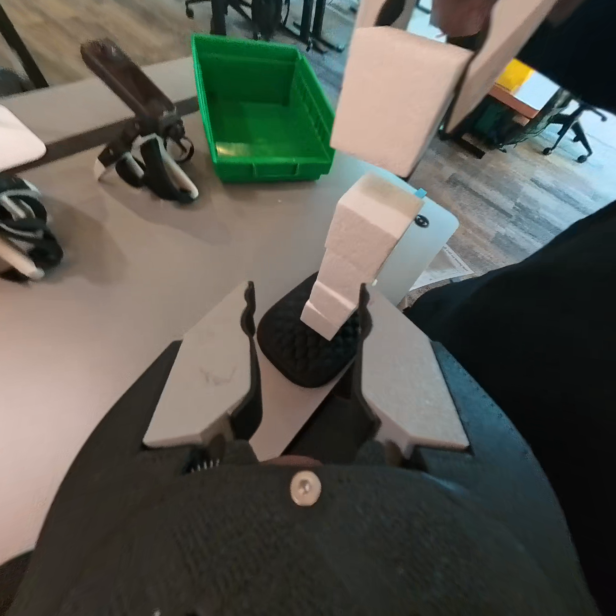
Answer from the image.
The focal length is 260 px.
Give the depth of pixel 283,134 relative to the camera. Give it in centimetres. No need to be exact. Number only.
56

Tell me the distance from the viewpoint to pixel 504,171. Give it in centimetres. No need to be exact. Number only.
216

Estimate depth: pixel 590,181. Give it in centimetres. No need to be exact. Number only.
234

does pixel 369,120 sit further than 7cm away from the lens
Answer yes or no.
Yes

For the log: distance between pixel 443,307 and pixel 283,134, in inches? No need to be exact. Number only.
19

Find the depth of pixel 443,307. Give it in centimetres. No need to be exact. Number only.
33

